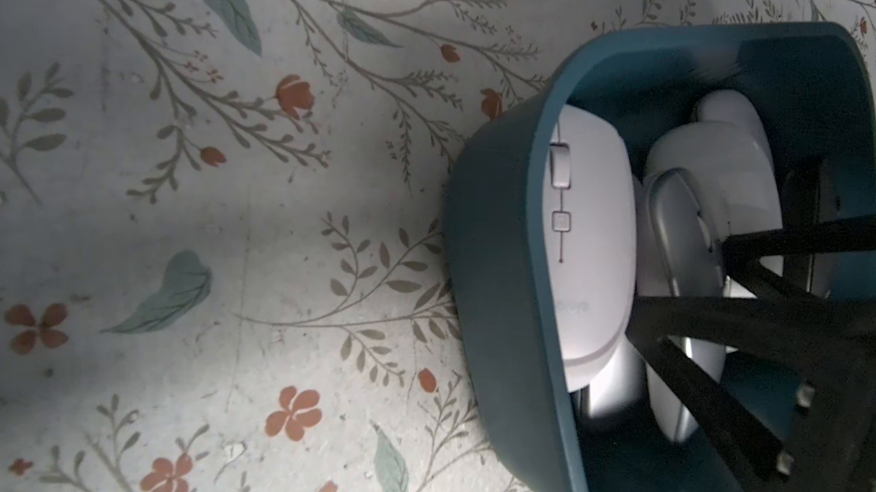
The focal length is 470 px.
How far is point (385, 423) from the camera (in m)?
0.166
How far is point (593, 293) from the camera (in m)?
0.155
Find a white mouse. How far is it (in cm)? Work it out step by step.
Position in the image: (587, 173)
Opposite edges: (588, 113), (588, 385)
Span in pixels = 385 - 113 = 272 px
Real span ≈ 9.0 cm
Distance = focal length × real span / span in pixels = 470 × 9.0 / 272 = 15.6 cm
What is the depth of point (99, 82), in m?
0.120
